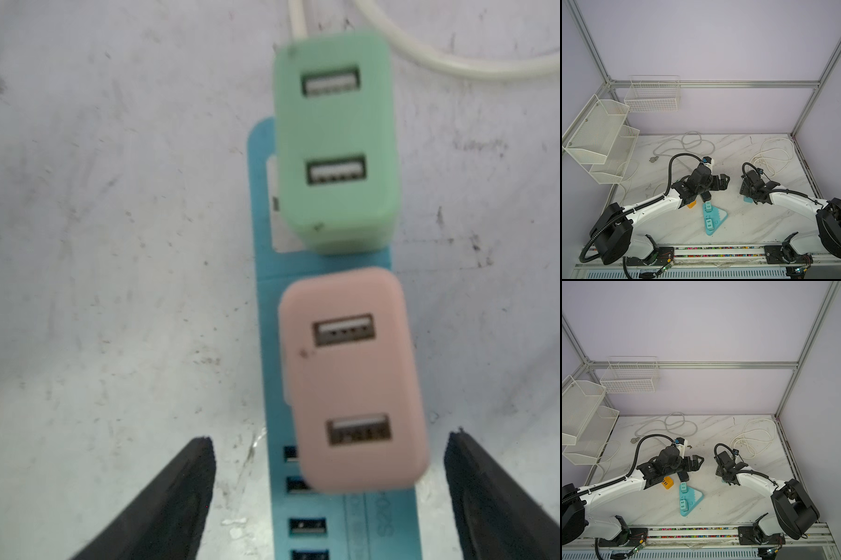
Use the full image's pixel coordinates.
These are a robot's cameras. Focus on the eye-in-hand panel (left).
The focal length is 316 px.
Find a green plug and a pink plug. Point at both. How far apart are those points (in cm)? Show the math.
Green plug: at (335, 140), depth ≈ 6.5 cm
Pink plug: at (350, 378), depth ≈ 6.2 cm
Gap in the image plane ≈ 4.5 cm
Depth gap = 6.5 − 6.2 = 0.3 cm
Straight-line distance = √(gap in the image plane² + depth gap²) = √(4.5² + 0.3²) = 4.5 cm
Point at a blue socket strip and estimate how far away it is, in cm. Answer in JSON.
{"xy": [389, 529], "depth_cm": 10.1}
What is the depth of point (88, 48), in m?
0.164
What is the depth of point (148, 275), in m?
0.152
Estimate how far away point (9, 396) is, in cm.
15.7
